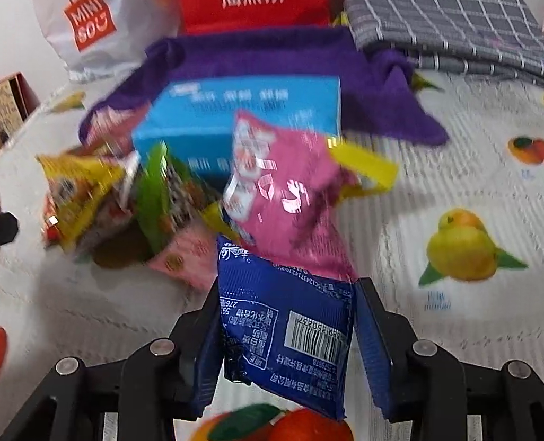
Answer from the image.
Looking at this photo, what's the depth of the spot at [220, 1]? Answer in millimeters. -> It's 405 mm away.
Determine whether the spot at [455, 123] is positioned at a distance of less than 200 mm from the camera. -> No
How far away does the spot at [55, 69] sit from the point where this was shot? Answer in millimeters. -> Approximately 621 mm.
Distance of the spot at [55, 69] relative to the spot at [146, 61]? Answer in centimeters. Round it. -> My estimate is 46 cm.
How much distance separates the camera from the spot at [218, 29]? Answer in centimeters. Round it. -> Maybe 44 cm.
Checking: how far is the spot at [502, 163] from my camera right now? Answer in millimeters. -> 241 mm from the camera.
